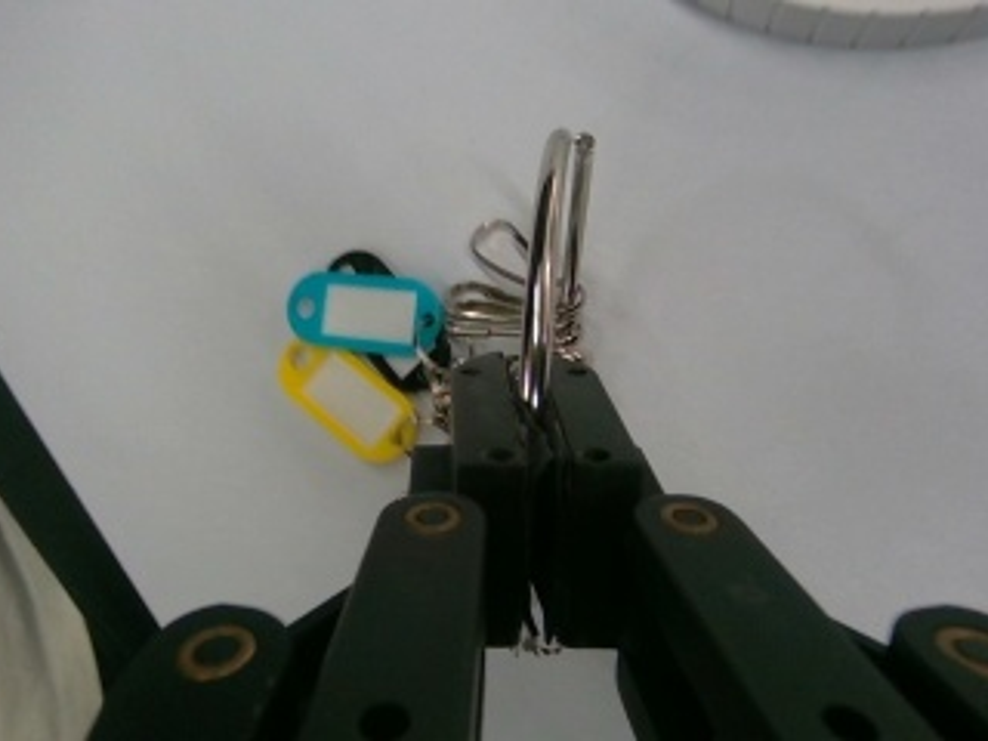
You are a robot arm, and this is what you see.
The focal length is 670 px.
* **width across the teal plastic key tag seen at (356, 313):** 2.1 centimetres
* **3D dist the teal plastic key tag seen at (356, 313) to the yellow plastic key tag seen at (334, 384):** 2.2 centimetres
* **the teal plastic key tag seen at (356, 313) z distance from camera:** 19.2 centimetres
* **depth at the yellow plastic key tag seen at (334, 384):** 19.7 centimetres
